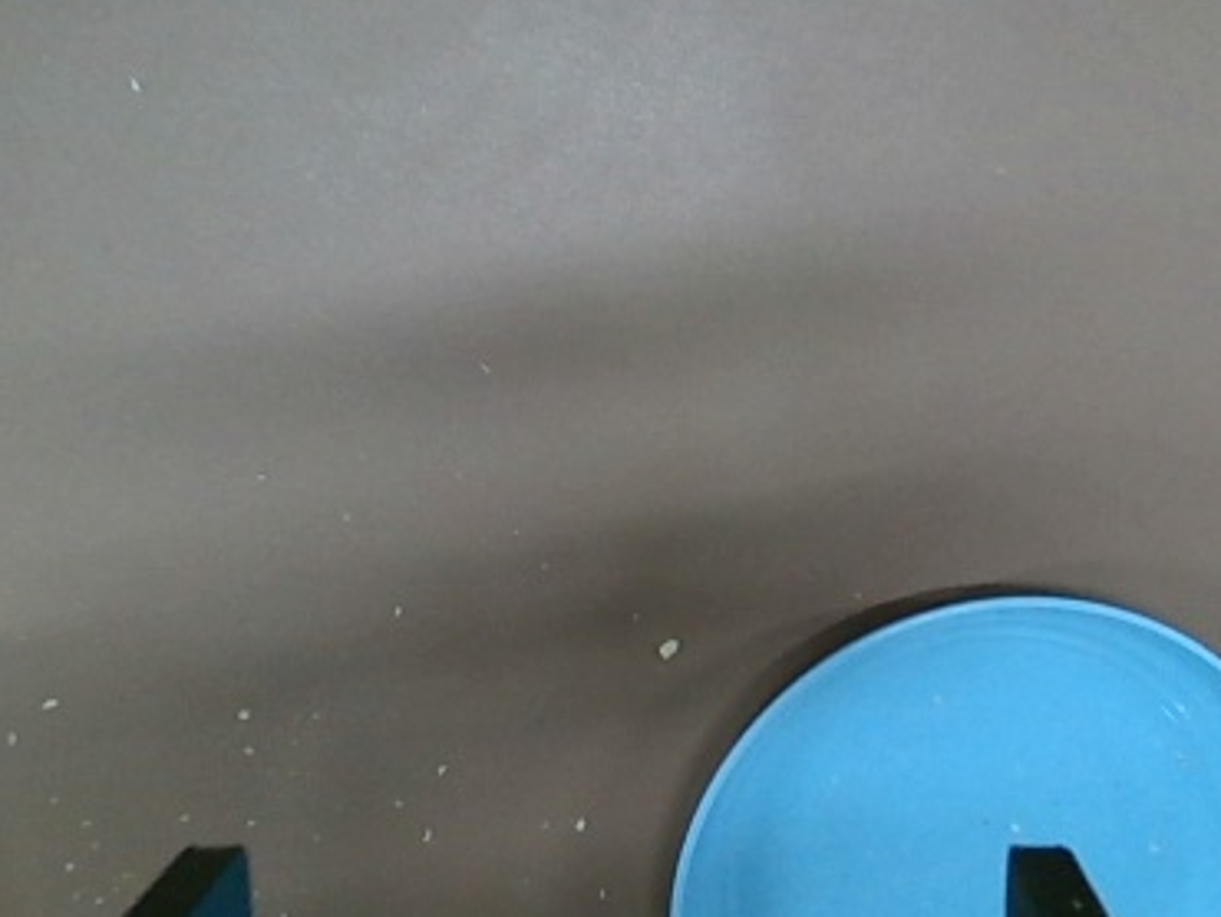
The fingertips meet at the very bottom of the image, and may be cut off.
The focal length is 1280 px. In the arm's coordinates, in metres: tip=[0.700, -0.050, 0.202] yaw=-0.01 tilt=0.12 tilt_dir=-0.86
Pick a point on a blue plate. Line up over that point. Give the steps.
Blue plate: at (991, 724)
Going straight down, the gripper lands at: (618, 474)
Offset right in the picture ≈ 0.110 m
Offset up in the picture ≈ -0.080 m
Picture right, in the arm's axes = (cos(yaw), sin(yaw)) = (cos(-0.01), sin(-0.01)) = (1.000, -0.010)
Picture up, in the arm's axes = (-sin(yaw), cos(yaw)) = (0.010, 1.000)
Move = offset right × picture right + offset up × picture up = 0.110 × (1.000, -0.010) + (-0.080) × (0.010, 1.000) = (0.109, -0.081) m
Goal = tip + move = (0.700, -0.050) + (0.109, -0.081) = (0.809, -0.131) m
Length of the move = √(0.109² + (-0.081)²) = 0.136 m
Lined up before moving (within 0.02 m)? 0.136 ≥ 0.02, so no
